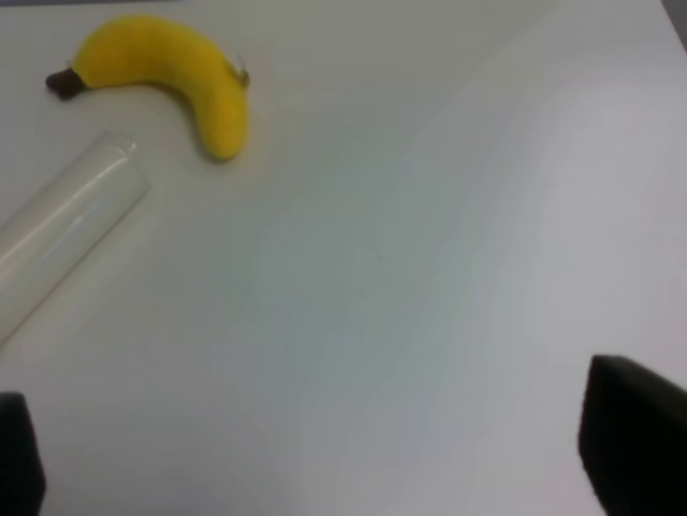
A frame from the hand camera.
From the camera's viewpoint, the farther of point <152, 432> and point <500, 170> is point <500, 170>.
Of point <450, 173> and point <214, 490>, the lower depth value goes to point <214, 490>.
From the look of it, point <281, 70> is 55.8 cm from the camera.
From the look of it, point <19, 287> is 39.9 cm from the camera.
The photo places point <559, 171> at a depth of 49.0 cm.
Measured point to point, point <500, 170> and point <450, 173> are 3.8 cm apart.
